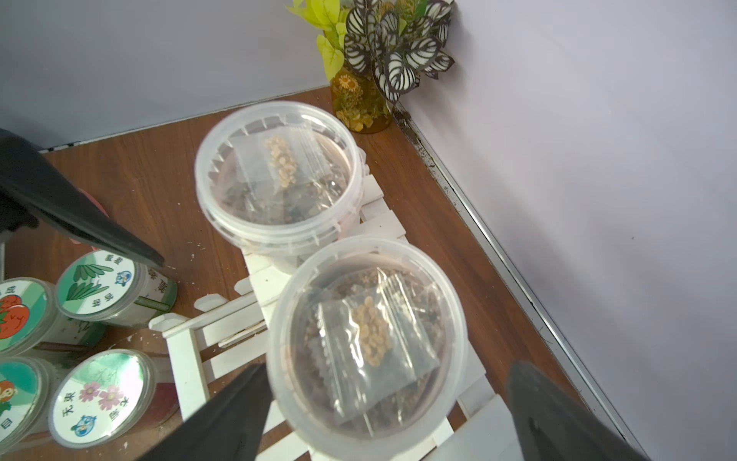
> offset fingertips→the lid near column 103, row 396, gripper frame, all three axes
In inches, please. Count left and down and forward as positive.
(12, 7, 4)
